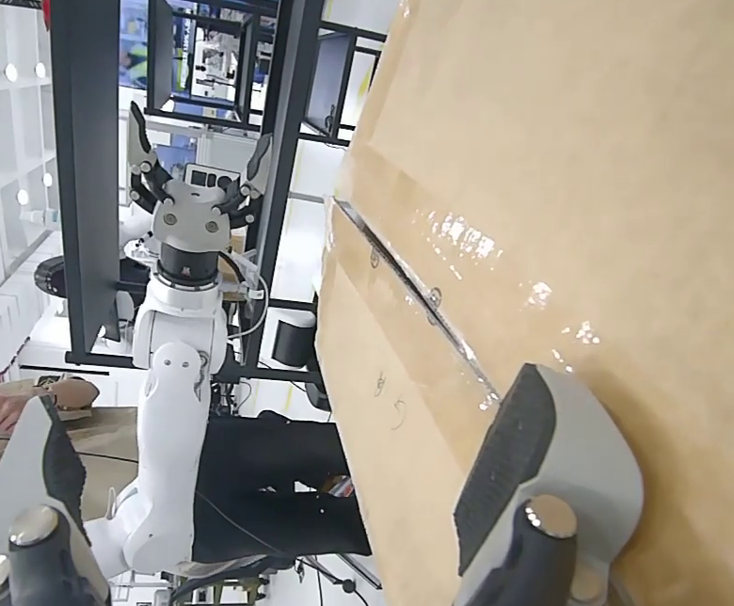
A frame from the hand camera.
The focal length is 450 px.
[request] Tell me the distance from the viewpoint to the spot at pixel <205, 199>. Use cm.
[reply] about 41.4 centimetres
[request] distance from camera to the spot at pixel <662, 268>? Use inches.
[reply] about 4.1 inches
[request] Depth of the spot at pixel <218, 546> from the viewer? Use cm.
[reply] about 86.8 centimetres
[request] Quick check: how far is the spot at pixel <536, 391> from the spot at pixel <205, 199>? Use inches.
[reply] about 15.2 inches
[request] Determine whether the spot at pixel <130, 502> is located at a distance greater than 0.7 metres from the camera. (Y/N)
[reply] N
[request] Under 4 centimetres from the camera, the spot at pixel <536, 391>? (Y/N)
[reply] N
